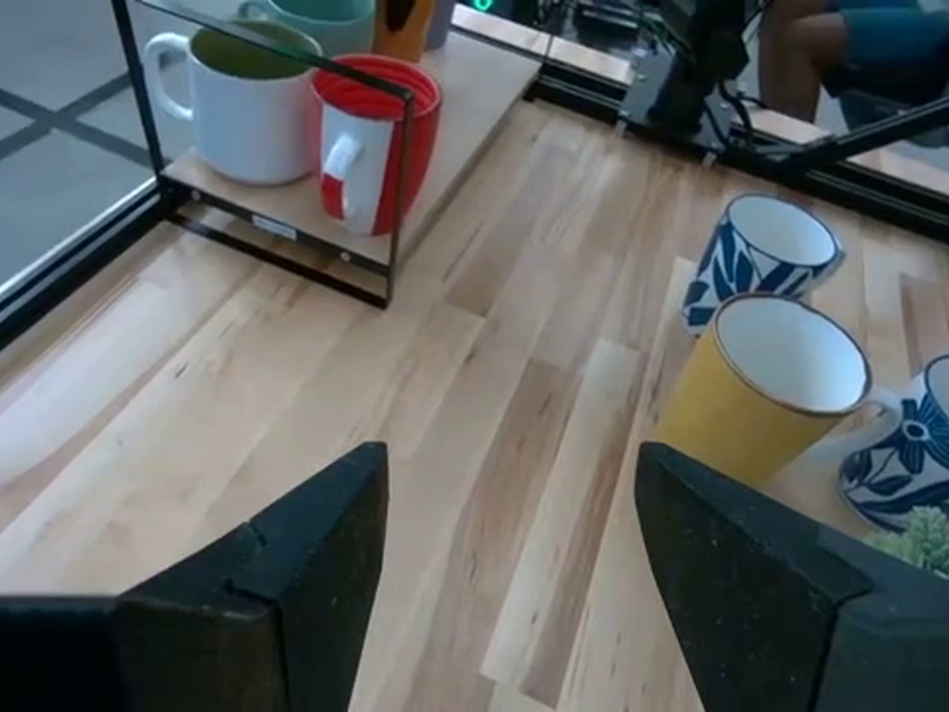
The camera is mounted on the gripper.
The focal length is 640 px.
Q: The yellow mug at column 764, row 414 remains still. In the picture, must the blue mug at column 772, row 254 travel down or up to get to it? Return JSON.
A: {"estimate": "down"}
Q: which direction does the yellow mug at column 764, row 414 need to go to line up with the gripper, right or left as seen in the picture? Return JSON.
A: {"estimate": "left"}
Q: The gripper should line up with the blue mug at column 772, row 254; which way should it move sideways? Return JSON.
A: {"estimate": "right"}
